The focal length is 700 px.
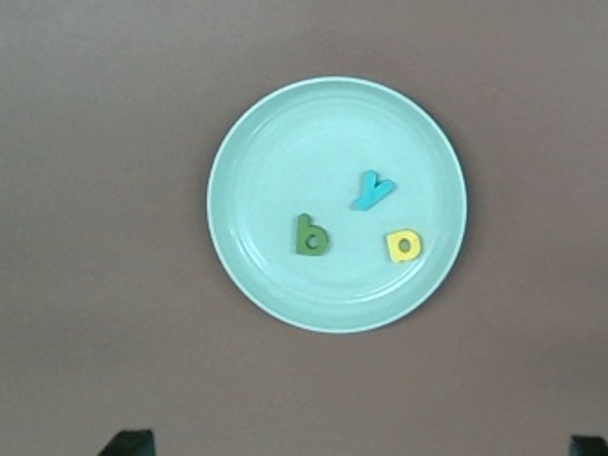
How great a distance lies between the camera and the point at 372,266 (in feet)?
1.85

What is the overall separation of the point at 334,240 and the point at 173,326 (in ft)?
0.51

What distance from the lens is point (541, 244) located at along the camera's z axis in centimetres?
54.4

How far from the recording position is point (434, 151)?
1.737 ft

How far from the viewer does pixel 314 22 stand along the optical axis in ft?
1.77

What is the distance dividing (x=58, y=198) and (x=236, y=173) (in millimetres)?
152

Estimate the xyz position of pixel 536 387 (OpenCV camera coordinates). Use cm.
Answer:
(19.2, 13.3, 56.8)

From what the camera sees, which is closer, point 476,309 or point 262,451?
point 476,309

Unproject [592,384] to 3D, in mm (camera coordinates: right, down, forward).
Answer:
(238, 130, 559)

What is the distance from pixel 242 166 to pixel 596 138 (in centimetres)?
27.7

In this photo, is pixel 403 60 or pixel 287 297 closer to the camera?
pixel 403 60

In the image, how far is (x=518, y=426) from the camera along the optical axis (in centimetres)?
57.7

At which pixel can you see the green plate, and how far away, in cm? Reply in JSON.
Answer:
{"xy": [284, 157], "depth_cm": 55.8}

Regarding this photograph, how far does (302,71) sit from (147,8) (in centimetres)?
12.8

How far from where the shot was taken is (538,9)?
0.51m

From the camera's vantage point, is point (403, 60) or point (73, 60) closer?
point (403, 60)

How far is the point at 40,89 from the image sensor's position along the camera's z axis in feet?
1.92

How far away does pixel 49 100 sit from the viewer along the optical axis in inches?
23.08
